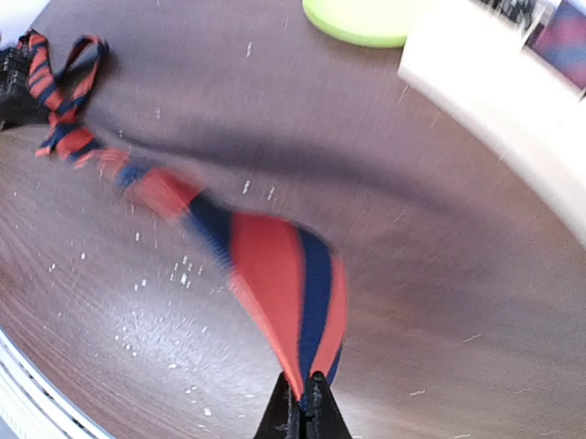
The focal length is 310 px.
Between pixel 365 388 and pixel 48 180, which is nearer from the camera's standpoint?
pixel 365 388

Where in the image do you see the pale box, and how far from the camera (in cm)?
(485, 91), 20.0 cm

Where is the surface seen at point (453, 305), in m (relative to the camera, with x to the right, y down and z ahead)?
(0.118, 0.067, 0.208)

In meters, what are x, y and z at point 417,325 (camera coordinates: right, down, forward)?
(0.088, 0.079, 0.209)

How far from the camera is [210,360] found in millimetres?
221

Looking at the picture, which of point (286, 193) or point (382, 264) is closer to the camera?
point (382, 264)

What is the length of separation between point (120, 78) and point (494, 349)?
18.31 inches

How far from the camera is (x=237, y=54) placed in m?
0.283

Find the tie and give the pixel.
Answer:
(284, 274)

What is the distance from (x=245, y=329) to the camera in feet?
0.734

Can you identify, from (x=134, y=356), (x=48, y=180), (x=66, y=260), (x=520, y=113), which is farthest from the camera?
(x=48, y=180)

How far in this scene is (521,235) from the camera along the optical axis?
8.34 inches

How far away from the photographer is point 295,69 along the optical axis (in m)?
0.270

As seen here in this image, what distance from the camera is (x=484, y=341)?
0.198 meters

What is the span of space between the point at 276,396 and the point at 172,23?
0.402 metres

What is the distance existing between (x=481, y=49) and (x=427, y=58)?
0.182ft

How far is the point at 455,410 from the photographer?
0.189 metres

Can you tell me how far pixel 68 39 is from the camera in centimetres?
34.8
